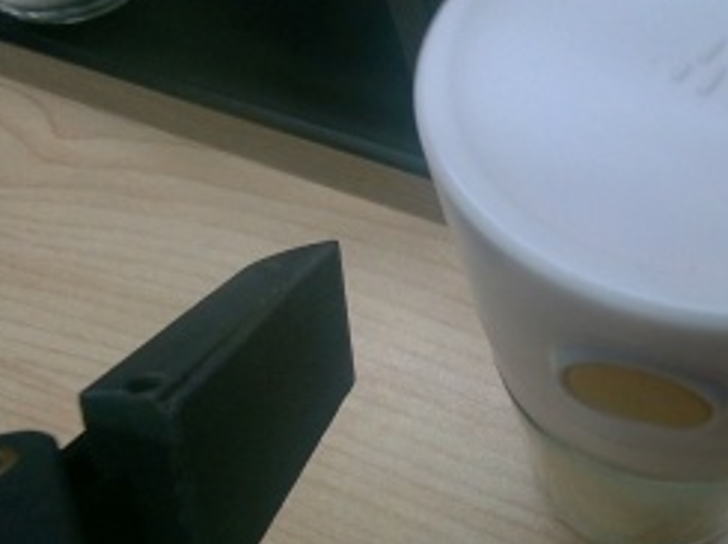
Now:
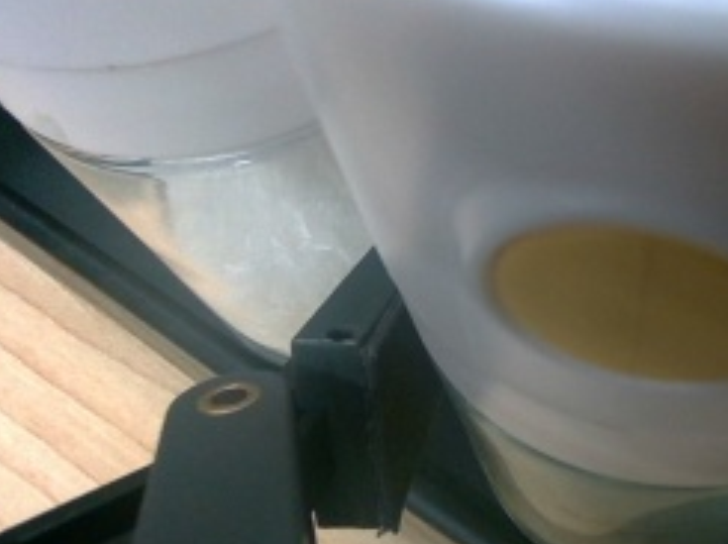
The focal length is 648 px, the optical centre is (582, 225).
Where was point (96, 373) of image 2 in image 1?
out of view
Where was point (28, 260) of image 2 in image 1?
out of view
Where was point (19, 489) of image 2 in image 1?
out of view
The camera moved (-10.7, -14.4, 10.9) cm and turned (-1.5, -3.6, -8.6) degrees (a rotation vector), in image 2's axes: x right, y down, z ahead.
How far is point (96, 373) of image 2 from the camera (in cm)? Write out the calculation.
Match in image 1: out of view, so can't triangulate
Depth by eye ~ 14.4 cm
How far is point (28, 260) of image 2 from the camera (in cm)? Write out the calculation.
Match in image 1: out of view, so can't triangulate
Depth by eye ~ 16.1 cm
